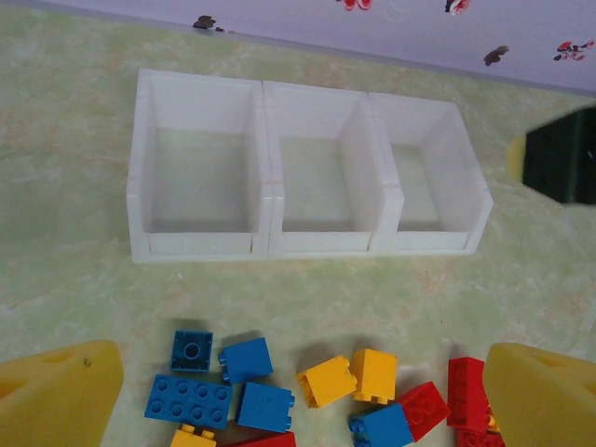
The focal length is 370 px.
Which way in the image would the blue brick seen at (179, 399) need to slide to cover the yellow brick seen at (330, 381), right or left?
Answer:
right
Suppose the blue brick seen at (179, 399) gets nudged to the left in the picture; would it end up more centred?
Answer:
no
